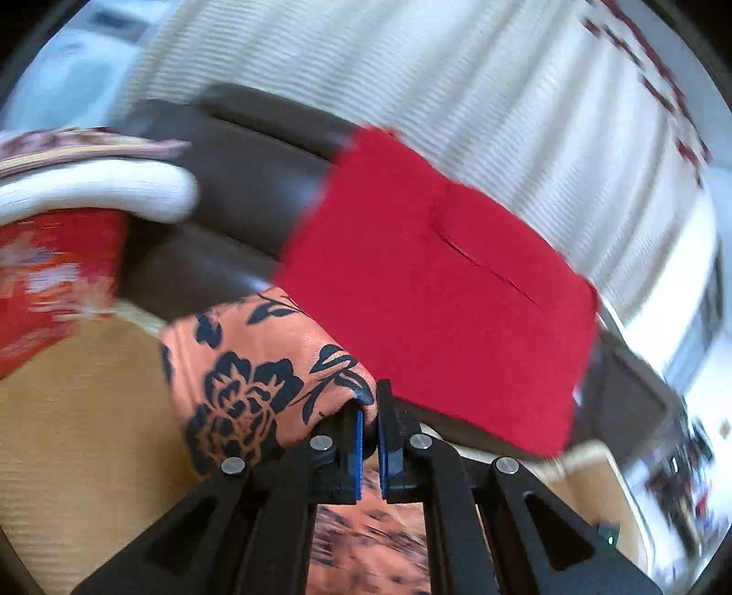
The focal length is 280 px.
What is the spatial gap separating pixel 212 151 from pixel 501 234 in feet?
2.371

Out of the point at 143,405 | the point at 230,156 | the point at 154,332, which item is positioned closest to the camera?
the point at 143,405

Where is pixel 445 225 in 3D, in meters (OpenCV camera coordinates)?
(0.181, -0.199, 0.588)

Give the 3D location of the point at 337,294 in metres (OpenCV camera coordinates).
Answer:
(-0.049, -0.036, 0.513)

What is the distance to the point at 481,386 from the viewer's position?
57.0 centimetres

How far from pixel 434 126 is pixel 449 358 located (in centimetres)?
68.2

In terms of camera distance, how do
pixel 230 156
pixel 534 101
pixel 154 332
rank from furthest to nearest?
pixel 534 101 > pixel 230 156 > pixel 154 332

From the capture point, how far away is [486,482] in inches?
2.44

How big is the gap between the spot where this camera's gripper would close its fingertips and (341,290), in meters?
0.396

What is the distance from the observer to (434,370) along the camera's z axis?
54.8 centimetres

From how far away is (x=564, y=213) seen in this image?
832mm

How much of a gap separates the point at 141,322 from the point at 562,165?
1.327 meters

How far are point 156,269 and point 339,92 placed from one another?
0.696 metres

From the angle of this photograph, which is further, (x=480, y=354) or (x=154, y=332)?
(x=480, y=354)

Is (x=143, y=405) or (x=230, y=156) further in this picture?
(x=230, y=156)

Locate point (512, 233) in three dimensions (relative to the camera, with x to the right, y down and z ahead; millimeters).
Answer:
(384, -209, 636)

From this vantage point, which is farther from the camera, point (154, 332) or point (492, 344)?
point (492, 344)

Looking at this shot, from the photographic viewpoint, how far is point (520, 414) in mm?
593

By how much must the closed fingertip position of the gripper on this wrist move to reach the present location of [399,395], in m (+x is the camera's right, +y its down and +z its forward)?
(0.069, 0.122, 0.398)

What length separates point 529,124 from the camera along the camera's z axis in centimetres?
67.5

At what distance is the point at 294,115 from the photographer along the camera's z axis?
0.541 m

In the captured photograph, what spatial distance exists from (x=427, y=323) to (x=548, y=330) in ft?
1.255

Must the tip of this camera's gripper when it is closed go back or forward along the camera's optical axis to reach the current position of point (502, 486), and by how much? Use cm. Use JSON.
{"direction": "back", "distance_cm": 7.6}

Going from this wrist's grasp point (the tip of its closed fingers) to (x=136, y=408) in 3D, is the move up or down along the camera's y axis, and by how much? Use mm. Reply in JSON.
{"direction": "down", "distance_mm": 86}

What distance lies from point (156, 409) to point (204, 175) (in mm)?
478

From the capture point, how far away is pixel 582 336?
0.689m

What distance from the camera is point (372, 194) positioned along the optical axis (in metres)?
0.551
